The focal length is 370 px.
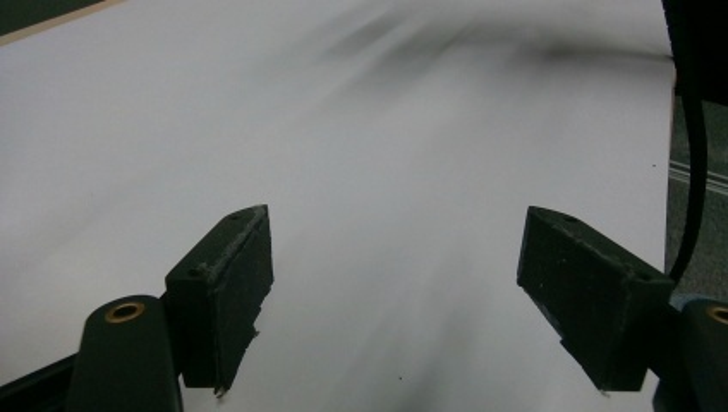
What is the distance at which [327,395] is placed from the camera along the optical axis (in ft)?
0.443

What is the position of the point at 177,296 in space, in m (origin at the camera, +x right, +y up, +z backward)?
(-0.033, -0.016, -0.066)

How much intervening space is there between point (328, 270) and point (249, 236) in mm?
91

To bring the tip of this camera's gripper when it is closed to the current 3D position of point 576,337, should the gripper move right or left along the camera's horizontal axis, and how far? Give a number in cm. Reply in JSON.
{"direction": "right", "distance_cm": 3.6}

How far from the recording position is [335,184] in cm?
20.6

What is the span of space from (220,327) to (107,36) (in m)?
0.375

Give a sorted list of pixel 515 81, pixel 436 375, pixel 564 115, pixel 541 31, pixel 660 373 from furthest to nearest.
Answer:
pixel 541 31
pixel 515 81
pixel 564 115
pixel 436 375
pixel 660 373

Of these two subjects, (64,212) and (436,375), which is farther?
(64,212)

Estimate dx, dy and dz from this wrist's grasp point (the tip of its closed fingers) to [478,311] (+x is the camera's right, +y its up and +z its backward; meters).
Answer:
(0.038, -0.037, -0.042)

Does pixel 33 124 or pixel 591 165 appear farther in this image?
pixel 33 124

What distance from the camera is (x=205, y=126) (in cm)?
24.3

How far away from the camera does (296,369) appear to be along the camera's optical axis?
0.141 metres

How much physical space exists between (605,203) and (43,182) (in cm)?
30.9

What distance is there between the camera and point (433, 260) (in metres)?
0.173

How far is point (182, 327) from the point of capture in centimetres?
6.7

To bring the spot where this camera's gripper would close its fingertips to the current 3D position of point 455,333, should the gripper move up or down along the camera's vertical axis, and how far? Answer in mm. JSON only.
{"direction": "down", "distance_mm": 44}

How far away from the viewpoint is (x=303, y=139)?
0.232m

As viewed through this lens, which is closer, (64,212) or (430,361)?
(430,361)

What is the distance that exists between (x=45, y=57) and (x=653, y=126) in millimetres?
459

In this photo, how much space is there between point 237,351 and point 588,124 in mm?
249

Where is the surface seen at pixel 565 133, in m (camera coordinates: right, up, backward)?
(0.126, 0.046, -0.232)

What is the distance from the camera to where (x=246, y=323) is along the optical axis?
79mm

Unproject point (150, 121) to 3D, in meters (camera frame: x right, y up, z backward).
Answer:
(-0.143, 0.057, -0.247)

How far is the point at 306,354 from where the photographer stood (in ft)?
0.476

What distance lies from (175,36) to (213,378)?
34.8 cm

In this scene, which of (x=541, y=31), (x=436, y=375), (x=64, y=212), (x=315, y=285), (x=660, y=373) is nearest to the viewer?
(x=660, y=373)

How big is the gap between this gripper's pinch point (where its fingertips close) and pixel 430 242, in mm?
71
